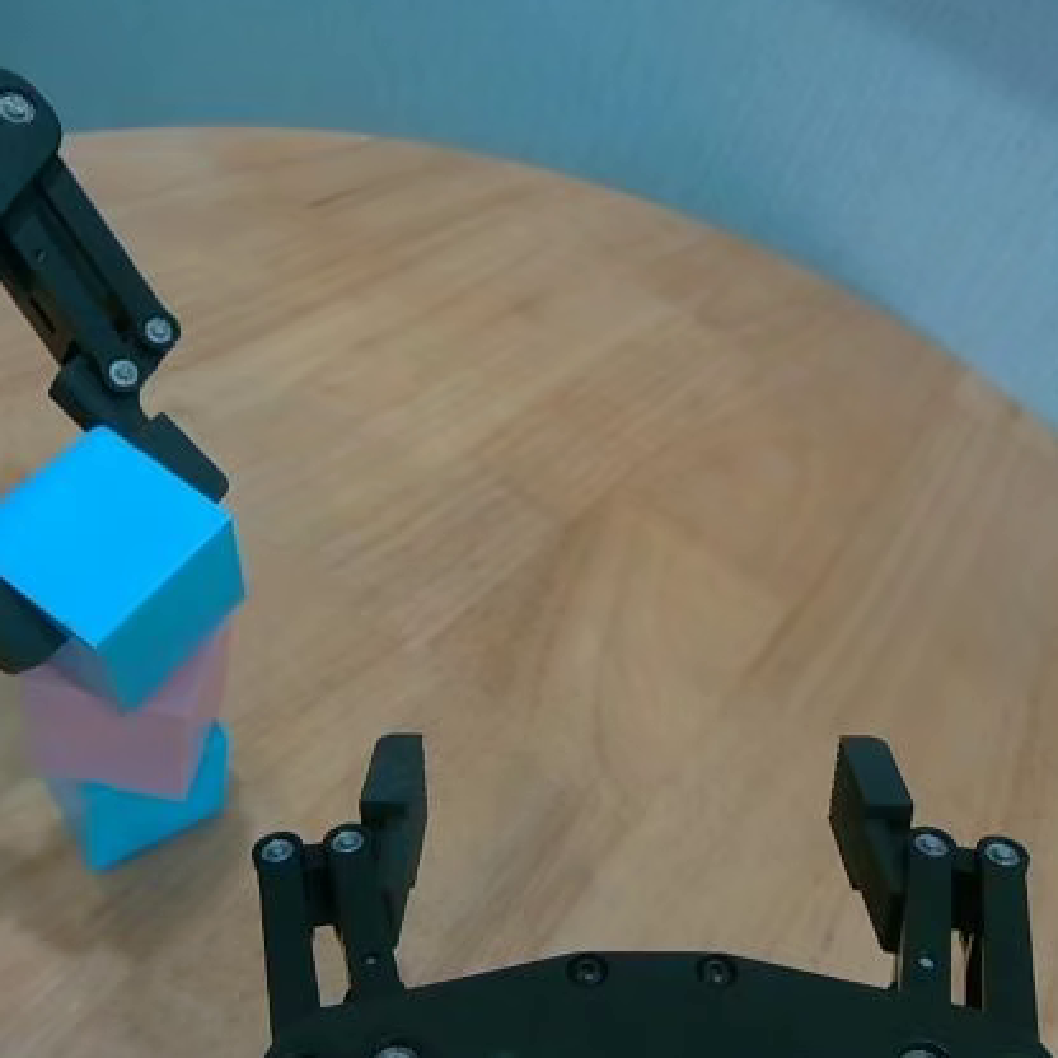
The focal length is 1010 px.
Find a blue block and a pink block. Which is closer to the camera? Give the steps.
Blue block: at (103, 537), depth ~ 16.1 cm
Pink block: at (143, 748), depth ~ 18.7 cm
Comparison: 16.1 < 18.7
Closer: blue block
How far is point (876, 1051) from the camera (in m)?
0.10
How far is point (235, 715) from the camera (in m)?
0.25
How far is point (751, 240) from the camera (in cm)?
59.1
